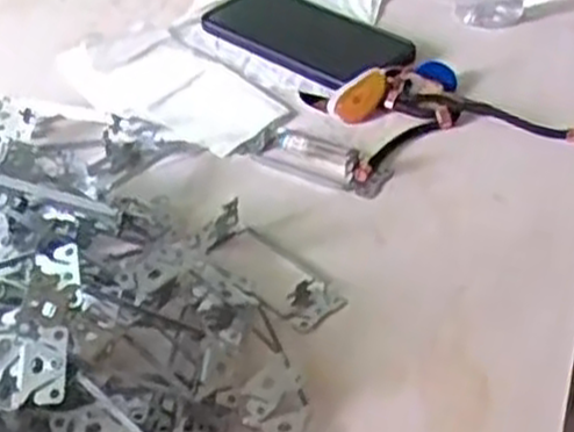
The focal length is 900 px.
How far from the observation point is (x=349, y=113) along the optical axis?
61.8 centimetres

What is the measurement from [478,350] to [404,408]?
5.6cm

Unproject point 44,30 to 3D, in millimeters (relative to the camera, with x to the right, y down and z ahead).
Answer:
(-193, -148, 727)

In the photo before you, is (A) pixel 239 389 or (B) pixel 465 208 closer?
(A) pixel 239 389

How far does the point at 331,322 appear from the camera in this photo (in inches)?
19.00

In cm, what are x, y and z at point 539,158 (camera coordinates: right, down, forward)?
(16.2, -3.7, 57.4)

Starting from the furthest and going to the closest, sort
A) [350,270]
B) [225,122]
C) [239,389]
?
[225,122]
[350,270]
[239,389]

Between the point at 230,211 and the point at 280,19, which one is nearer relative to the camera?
the point at 230,211

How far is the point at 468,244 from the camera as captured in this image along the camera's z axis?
0.526 metres

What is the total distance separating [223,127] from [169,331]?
19.5 cm

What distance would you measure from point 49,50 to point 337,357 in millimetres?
376

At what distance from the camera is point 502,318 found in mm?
492

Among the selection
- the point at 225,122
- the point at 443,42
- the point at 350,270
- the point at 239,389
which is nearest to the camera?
the point at 239,389

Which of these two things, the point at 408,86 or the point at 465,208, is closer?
the point at 465,208

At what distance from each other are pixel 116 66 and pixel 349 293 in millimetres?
268

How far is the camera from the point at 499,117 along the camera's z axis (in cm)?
59.6

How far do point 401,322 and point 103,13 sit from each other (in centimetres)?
39.9

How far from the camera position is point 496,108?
1.983ft

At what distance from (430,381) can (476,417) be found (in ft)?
0.097

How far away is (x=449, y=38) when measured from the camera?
0.684m

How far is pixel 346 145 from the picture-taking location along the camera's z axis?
1.934 ft

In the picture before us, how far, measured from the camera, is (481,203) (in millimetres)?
538

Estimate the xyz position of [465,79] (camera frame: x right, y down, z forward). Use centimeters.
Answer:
(12.5, -9.6, 62.7)
